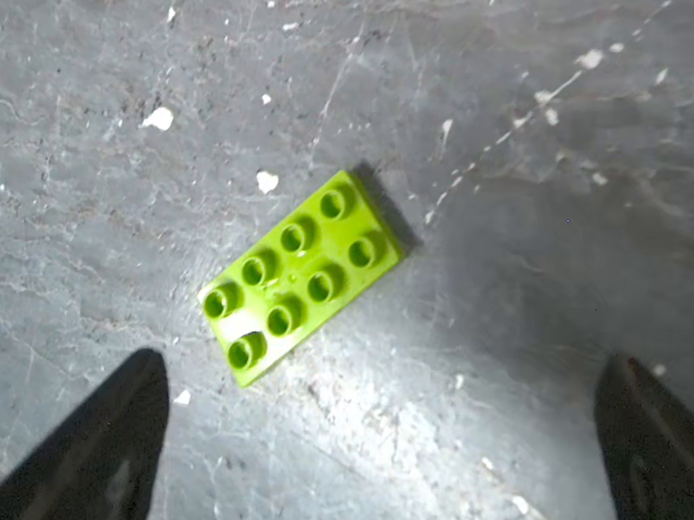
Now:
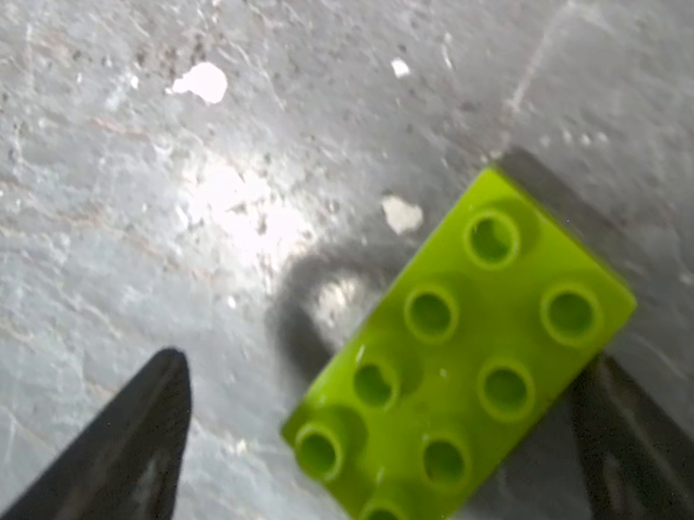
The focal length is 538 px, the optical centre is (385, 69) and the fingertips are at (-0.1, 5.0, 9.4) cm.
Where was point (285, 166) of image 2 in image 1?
[204, 162]
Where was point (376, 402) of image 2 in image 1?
[252, 283]
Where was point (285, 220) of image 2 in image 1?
[204, 194]
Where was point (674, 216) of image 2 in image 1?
[404, 163]
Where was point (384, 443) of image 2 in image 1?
[248, 303]
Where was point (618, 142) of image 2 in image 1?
[375, 126]
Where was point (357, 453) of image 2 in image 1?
[235, 309]
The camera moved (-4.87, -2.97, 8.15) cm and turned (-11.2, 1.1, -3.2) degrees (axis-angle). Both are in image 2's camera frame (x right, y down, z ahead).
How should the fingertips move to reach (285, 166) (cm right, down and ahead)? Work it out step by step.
Same point in image 1: (204, 162)
Lens distortion: small
Corrected for the turn = (204, 162) rotated by (11.2, -1.1, 3.2) degrees = (193, 46)
Shift in y = 46 - 166 = -120 px
Pixels from centre = 46 - 69 = -23 px
Depth = (focal length * move down - pixels from centre * move ahead) / shift = (538 * (-2.97) - (-23) * 8.15) / (-120) = (-1597.86 - (-187.45)) / (-120) = -1410.41 / (-120) = 11.8 cm
Right of the camera = (x - centre x) * depth / focal length = (285 - 385) * 11.8 / 538 = -2.2 cm
Down from the camera = (y - centre y) * depth / focal length = (166 - 69) * 11.8 / 538 = 2.1 cm
From the fingertips = (right, down, depth) - fingertips = (-2.2, 2.1, 11.8) - (-0.1, 5.0, 9.4) = (-2.1, -2.9, 2.4) cm
Between the fingers? no
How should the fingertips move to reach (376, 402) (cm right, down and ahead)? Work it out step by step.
Same point in image 1: (252, 283)
Lens distortion: small
Corrected for the turn = (252, 283) rotated by (11.2, -1.1, 3.2) degrees = (240, 162)
Shift in y = 162 - 402 = -240 px
Pixels from centre = 162 - 69 = 93 px
Depth = (focal length * move down - pixels from centre * move ahead) / shift = (538 * (-2.97) - 93 * 8.15) / (-240) = (-1597.86 - 757.95) / (-240) = -2355.81 / (-240) = 9.8 cm
Right of the camera: about -0.1 cm
Down from the camera: about 5.7 cm
From the fingertips = (right, down, depth) - fingertips = (-0.1, 5.7, 9.8) - (-0.1, 5.0, 9.4) = (0.0, 0.7, 0.4) cm
Between the fingers? yes
